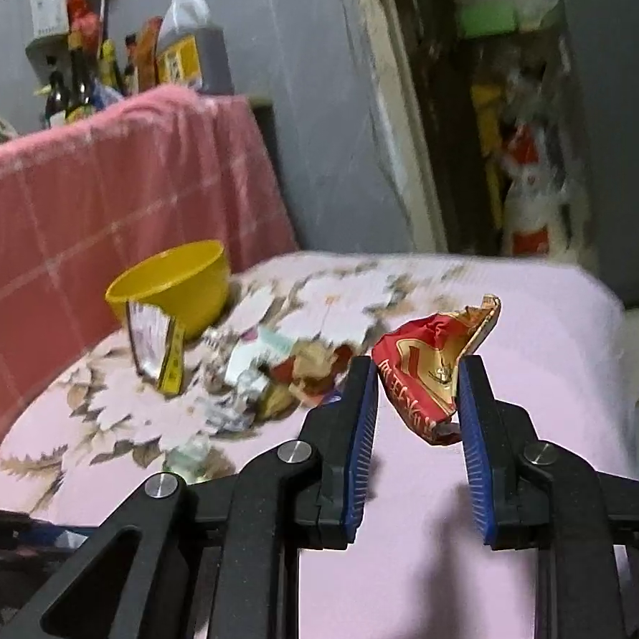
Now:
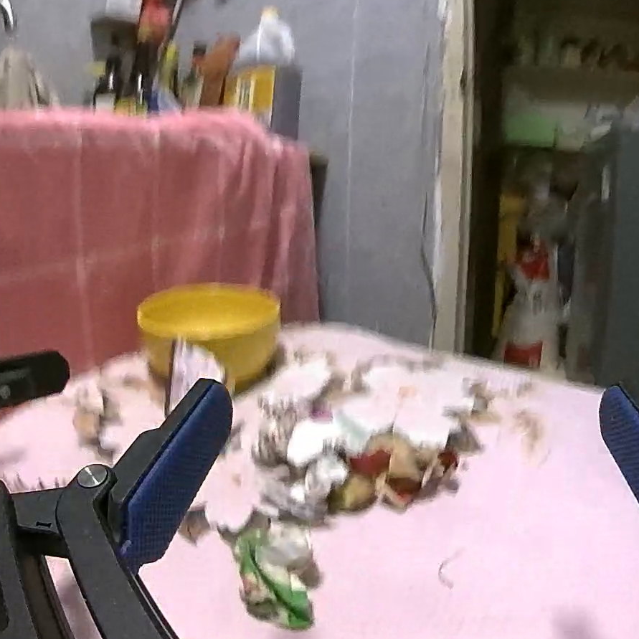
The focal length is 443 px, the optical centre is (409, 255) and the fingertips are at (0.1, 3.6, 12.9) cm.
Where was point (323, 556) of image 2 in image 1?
[240, 458]
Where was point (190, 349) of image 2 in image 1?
[141, 310]
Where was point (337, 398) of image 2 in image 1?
[277, 319]
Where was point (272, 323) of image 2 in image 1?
[214, 265]
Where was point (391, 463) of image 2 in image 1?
[295, 366]
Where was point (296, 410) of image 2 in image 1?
[242, 339]
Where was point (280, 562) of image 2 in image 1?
[188, 466]
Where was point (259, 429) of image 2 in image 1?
[205, 363]
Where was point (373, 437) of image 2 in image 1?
[295, 346]
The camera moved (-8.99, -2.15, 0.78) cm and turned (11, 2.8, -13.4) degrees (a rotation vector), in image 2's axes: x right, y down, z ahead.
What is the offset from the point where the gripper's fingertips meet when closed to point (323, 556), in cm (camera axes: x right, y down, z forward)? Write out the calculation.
Match in image 1: (240, 458)
Lens distortion: too large to triangulate
Depth by eye ≈ 17.7 cm
Right of the camera ≈ -4.2 cm
Down from the camera ≈ 14.8 cm
Offset = (right, down, depth) - fingertips = (-4.2, 14.8, 17.7) - (0.1, 3.6, 12.9) = (-4.3, 11.2, 4.8) cm
Would the fingertips close on that exact spot? no
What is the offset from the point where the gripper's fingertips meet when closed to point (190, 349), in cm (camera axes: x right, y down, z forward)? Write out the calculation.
Match in image 1: (141, 310)
Lens distortion: too large to triangulate
Depth by eye ≈ 28.6 cm
Right of the camera ≈ -15.8 cm
Down from the camera ≈ 6.8 cm
Offset = (right, down, depth) - fingertips = (-15.8, 6.8, 28.6) - (0.1, 3.6, 12.9) = (-15.9, 3.2, 15.7) cm
Would the fingertips close on that exact spot? no
